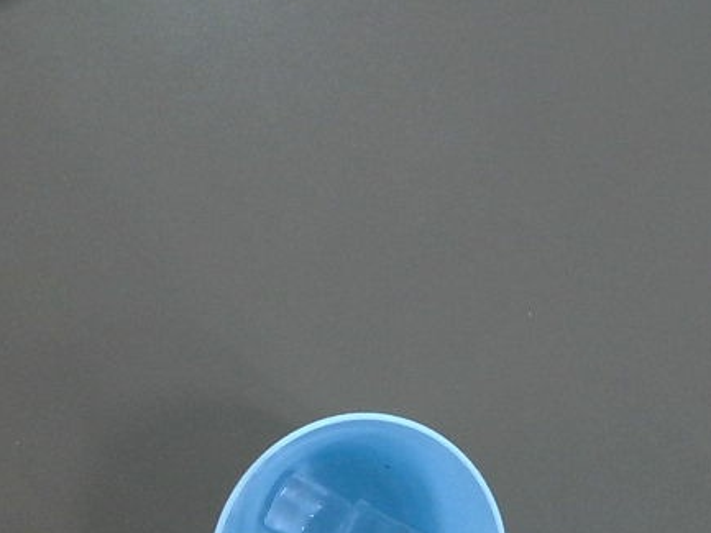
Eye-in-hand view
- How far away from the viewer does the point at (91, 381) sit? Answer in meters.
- 0.274 meters
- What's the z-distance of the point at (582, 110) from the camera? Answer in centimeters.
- 31.8 centimeters
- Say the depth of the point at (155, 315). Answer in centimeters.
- 28.1 centimeters
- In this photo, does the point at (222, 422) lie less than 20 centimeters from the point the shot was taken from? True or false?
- false
